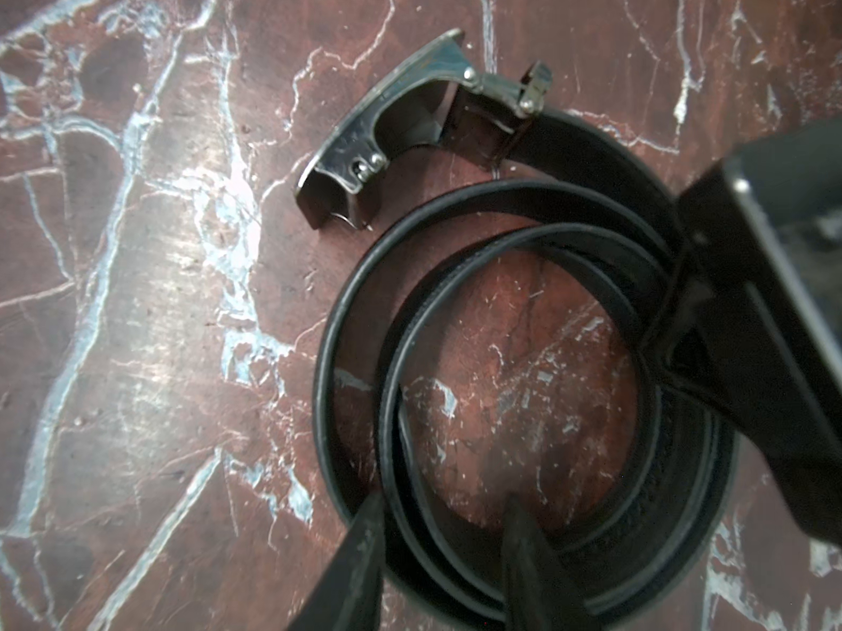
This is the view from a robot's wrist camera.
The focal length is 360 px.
Is the belt to the gripper's left or to its right? Answer in a sentence.
With the gripper as reference, the belt sits to the right.
How far away along the pointing direction is the belt from the gripper fingertips? Answer in a sentence.
Projected onto the approach axis, the distance from the fingertips to the belt comes to 5.8cm.
